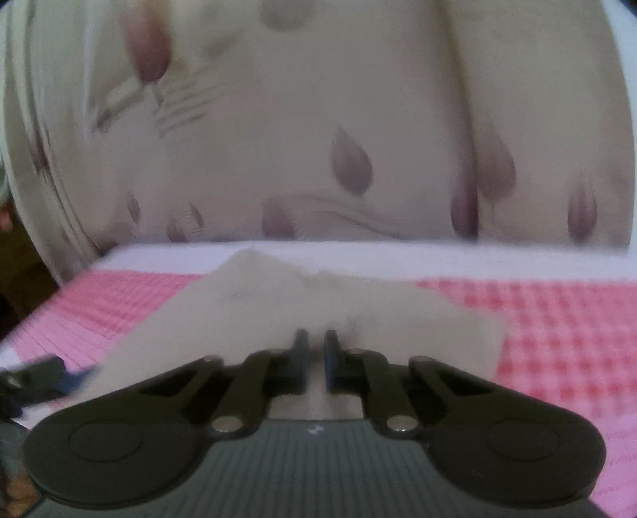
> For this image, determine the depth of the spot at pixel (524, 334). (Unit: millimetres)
Roughly 204mm.
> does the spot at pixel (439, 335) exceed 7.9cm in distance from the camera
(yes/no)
Yes.
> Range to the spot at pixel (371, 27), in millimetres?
250mm from the camera.
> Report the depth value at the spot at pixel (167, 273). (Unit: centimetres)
46cm from the camera.
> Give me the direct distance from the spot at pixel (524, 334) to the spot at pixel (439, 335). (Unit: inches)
It's about 3in.
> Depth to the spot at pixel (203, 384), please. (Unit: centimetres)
About 7cm from the camera.
